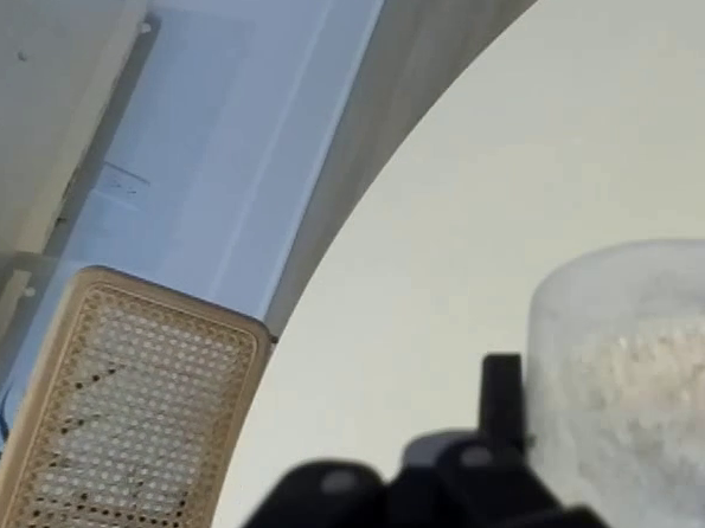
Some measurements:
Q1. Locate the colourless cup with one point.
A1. (694, 390)

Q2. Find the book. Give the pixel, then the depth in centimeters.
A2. I can't tell, because I don't see any book.

